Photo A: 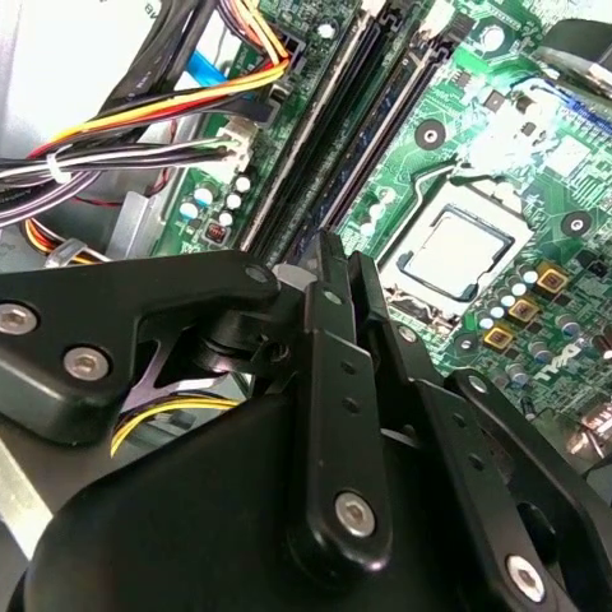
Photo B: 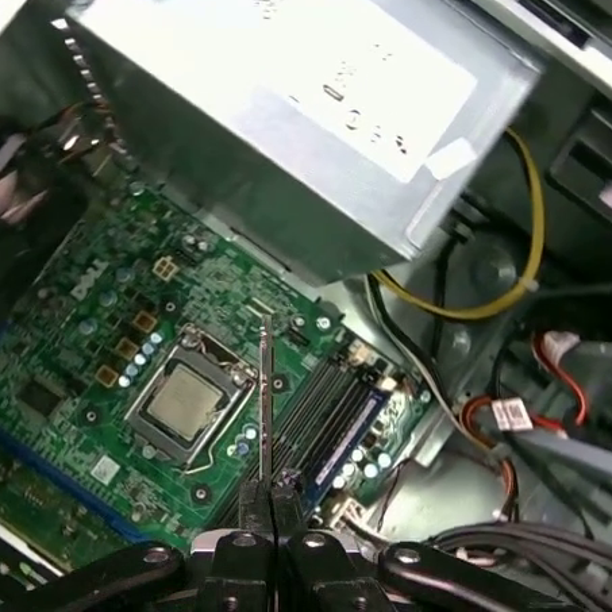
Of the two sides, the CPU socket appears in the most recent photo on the left.
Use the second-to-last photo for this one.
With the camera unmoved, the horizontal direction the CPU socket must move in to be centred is left.
